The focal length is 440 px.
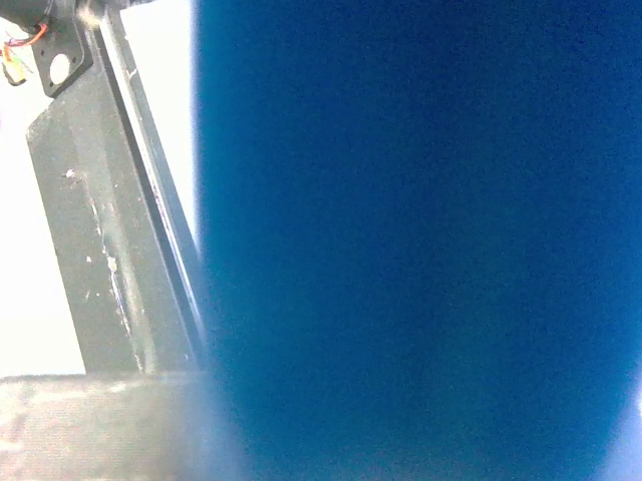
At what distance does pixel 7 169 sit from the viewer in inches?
18.68

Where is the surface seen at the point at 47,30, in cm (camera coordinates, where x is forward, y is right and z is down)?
(43.2, -27.7, -21.3)

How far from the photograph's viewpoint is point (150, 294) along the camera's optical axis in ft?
1.203

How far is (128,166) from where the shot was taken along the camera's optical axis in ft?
1.260

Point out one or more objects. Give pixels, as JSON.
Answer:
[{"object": "blurred blue band", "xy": [446, 252]}]

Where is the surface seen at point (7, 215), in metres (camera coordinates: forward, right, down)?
(0.472, -0.347, -0.027)

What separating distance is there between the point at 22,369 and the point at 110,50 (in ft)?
1.115

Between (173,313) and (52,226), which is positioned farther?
(52,226)

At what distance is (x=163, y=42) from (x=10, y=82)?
0.235 metres

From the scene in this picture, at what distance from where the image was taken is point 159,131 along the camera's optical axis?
0.368 m

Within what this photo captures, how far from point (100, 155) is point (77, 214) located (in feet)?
0.207

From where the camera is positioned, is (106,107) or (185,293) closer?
(185,293)

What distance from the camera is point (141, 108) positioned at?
379 mm

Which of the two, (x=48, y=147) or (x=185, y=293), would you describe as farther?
(x=48, y=147)

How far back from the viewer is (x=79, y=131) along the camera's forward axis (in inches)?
16.40

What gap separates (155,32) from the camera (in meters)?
0.375

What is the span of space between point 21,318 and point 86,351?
11.5cm

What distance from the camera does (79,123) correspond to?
417mm
